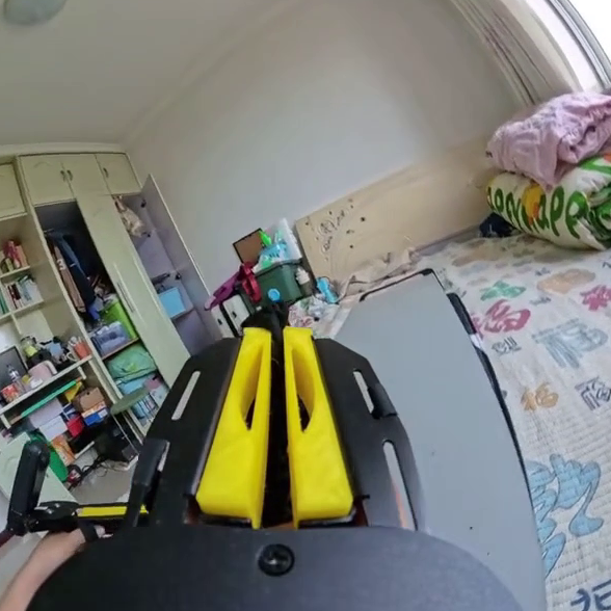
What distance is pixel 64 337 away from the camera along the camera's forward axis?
96.04 inches

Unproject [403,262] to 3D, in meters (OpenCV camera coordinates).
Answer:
(0.748, -0.336, 2.178)

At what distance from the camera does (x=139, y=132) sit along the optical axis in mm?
3205

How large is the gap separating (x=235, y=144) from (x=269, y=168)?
51.1 centimetres

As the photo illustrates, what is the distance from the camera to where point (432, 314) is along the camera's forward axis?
3.611 ft

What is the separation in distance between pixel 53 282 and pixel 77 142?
1.83 m

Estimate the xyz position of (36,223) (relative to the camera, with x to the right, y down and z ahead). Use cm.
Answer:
(-263.5, -90.4, 211.0)

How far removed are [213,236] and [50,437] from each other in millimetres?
2779

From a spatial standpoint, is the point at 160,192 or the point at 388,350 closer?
the point at 388,350

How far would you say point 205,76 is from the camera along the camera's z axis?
107.57 inches

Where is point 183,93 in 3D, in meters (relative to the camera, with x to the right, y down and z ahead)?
(-1.399, -2.620, 2.871)

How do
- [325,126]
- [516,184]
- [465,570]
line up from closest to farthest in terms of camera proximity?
[465,570] < [516,184] < [325,126]

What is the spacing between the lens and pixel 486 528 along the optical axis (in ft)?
0.92

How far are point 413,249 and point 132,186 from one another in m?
3.48

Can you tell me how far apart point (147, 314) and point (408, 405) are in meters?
3.08

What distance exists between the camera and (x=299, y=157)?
2.71 meters

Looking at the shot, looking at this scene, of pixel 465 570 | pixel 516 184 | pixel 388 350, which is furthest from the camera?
pixel 516 184

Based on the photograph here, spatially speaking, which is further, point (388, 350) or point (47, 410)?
point (47, 410)

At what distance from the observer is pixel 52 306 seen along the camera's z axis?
7.794 ft

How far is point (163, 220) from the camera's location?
3417 mm

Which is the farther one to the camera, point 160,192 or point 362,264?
point 160,192

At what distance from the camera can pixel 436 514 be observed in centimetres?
34.0

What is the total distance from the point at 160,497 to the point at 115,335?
10.657 feet
